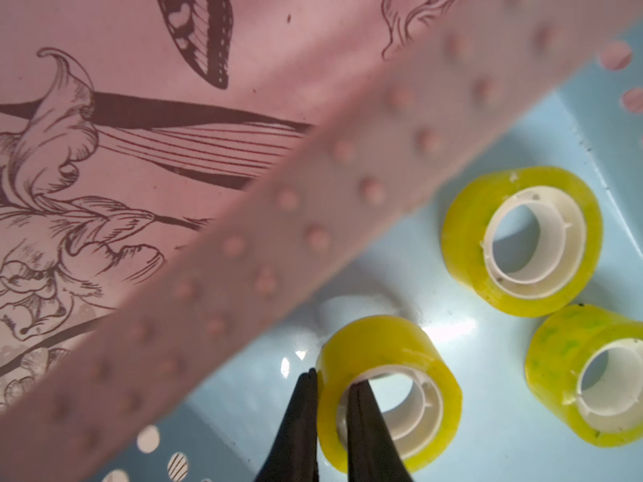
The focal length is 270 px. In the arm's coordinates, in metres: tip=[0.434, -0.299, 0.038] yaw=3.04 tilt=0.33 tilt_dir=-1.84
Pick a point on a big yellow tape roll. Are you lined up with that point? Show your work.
Big yellow tape roll: at (530, 292)
Going straight down, the gripper lands at: (334, 389)
Offset right in the image ≈ 0.071 m
Offset up in the image ≈ 0.030 m
Image right, in the arm's axes = (cos(yaw), sin(yaw)) = (cos(3.04), sin(3.04)) = (-0.995, 0.101)
Image up, in the arm's axes = (-sin(yaw), cos(yaw)) = (-0.101, -0.995)
Move = offset right * image right + offset up * image up = 0.071 * (-0.995, 0.101) + 0.030 * (-0.101, -0.995) = (-0.074, -0.023) m
Goal = tip + move = (0.434, -0.299) + (-0.074, -0.023) = (0.360, -0.322) m
Distance to move = sqrt((-0.074)^2 + (-0.023)^2) = 0.077 m
Lined up (within 0.02 m)? 0.077 >= 0.02, so no
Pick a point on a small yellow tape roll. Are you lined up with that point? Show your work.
Small yellow tape roll: at (613, 410)
Going straight down, the gripper lands at: (334, 389)
Offset right in the image ≈ 0.115 m
Offset up in the image ≈ -0.019 m
Image right, in the arm's axes = (cos(yaw), sin(yaw)) = (cos(3.04), sin(3.04)) = (-0.995, 0.101)
Image up, in the arm's axes = (-sin(yaw), cos(yaw)) = (-0.101, -0.995)
Move = offset right * image right + offset up * image up = 0.115 * (-0.995, 0.101) + (-0.019) * (-0.101, -0.995) = (-0.113, 0.031) m
Goal = tip + move = (0.434, -0.299) + (-0.113, 0.031) = (0.321, -0.268) m
Distance to move = sqrt((-0.113)^2 + 0.031^2) = 0.117 m
Lined up (within 0.02 m)? 0.117 >= 0.02, so no
